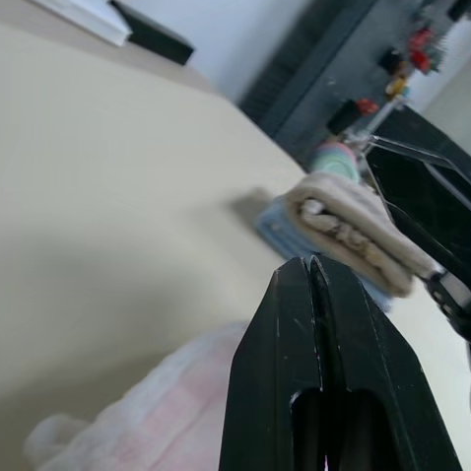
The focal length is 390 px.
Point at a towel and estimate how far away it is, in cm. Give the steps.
Location: (342, 217)
Opposite edges: (302, 181), (412, 280)
Size in the image = √((412 − 302)² + (280 − 181)²) = 148 px
Real size ≈ 14.3 cm
Depth = focal length × real size ÷ size in the image = 390 × 14.3 ÷ 148 = 37.7 cm
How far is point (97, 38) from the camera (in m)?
0.520
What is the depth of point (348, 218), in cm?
36.7
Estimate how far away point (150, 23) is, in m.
0.620
